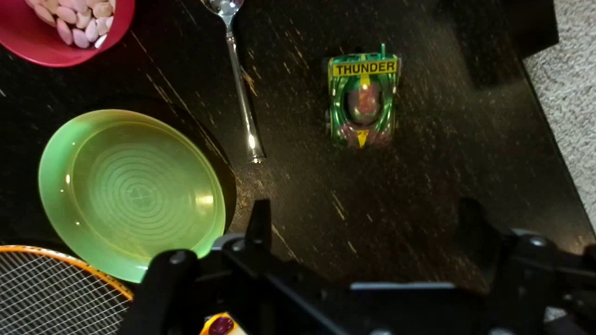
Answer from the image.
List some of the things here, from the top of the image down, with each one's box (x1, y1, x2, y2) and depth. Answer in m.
- pink bowl: [0, 0, 135, 67]; 0.295 m
- green toy car: [327, 44, 401, 148]; 0.251 m
- green plastic plate: [39, 110, 225, 282]; 0.357 m

